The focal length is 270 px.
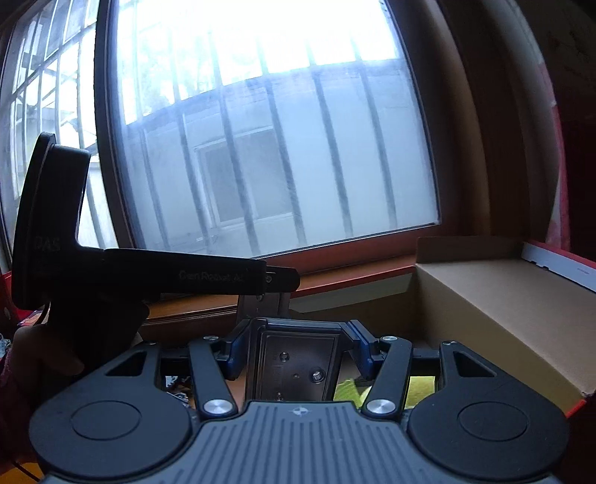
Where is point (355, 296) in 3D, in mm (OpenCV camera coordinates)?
(79, 56, 402)

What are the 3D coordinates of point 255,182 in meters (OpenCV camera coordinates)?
(-0.092, -0.154, 0.543)

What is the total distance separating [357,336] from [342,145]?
48.6 centimetres

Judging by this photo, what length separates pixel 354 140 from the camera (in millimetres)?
512

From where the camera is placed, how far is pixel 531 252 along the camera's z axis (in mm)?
367

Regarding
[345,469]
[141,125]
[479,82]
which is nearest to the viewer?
[345,469]

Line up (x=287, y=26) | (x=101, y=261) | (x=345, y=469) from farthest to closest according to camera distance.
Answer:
(x=287, y=26) → (x=101, y=261) → (x=345, y=469)

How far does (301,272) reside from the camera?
0.540 metres

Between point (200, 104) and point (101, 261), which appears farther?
point (200, 104)

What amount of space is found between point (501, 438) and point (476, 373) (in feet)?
0.105

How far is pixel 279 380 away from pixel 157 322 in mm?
431

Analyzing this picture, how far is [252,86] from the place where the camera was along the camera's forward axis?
488mm

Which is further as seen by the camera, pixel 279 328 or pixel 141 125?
pixel 141 125

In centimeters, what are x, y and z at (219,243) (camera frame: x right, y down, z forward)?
(-17.3, -3.3, 57.7)

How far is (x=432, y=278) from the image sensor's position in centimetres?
34.4

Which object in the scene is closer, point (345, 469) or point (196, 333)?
point (345, 469)

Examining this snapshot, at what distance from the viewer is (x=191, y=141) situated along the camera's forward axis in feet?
1.707

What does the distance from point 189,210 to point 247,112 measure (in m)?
0.241

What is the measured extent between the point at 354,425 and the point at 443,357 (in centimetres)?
4.1

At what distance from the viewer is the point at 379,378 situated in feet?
0.224

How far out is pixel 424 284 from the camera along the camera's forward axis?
14.65 inches

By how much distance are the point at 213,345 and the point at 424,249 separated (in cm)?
38.1

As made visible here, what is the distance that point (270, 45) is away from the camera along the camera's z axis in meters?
0.457
